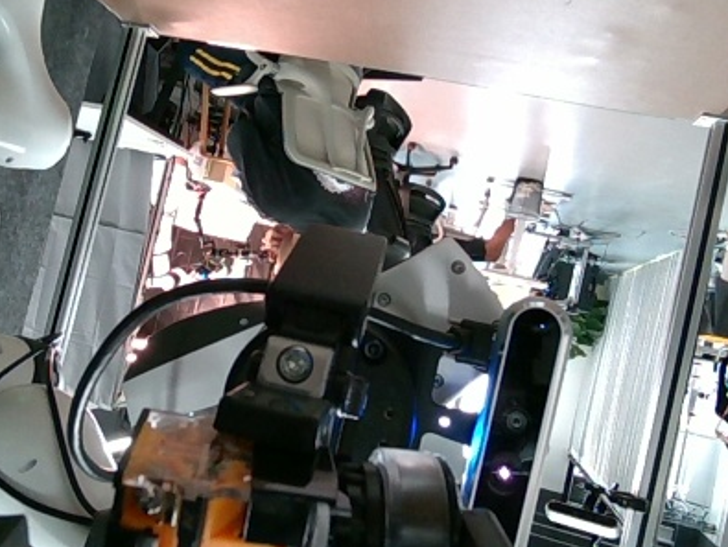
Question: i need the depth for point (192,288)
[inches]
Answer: 11.3 inches

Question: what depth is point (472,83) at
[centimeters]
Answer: 140.1 centimeters

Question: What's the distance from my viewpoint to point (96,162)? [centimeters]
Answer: 141.0 centimeters

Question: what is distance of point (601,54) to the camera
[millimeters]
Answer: 1163 millimeters

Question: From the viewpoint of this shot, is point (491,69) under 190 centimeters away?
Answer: Yes

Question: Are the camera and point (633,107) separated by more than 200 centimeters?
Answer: No

